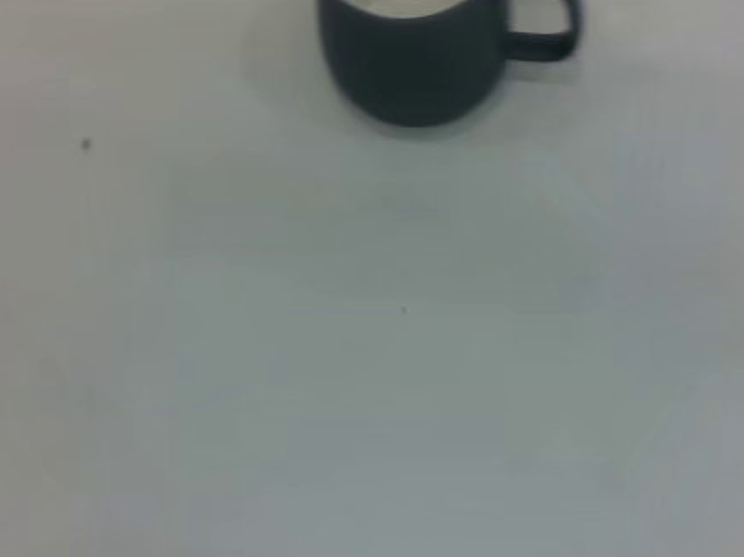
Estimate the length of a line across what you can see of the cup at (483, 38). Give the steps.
Real size ≈ 12.2 cm
Edges: (321, 38), (578, 38)
Apparent size = 578 - 321 = 257 px
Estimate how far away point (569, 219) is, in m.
0.487
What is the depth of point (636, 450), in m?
0.452
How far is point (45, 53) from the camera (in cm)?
53.6
